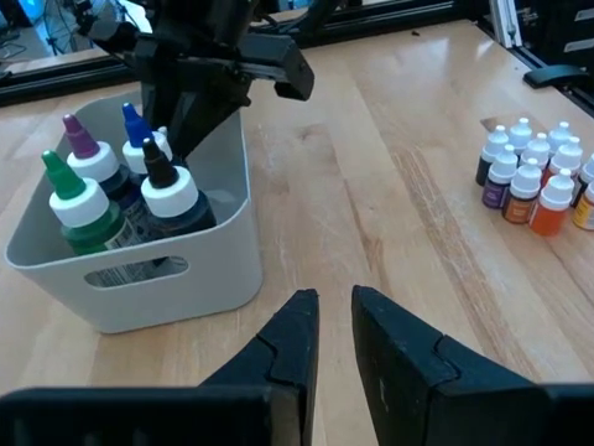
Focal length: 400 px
claw tip to the tray at x=168, y=268 distance: 14.8 cm
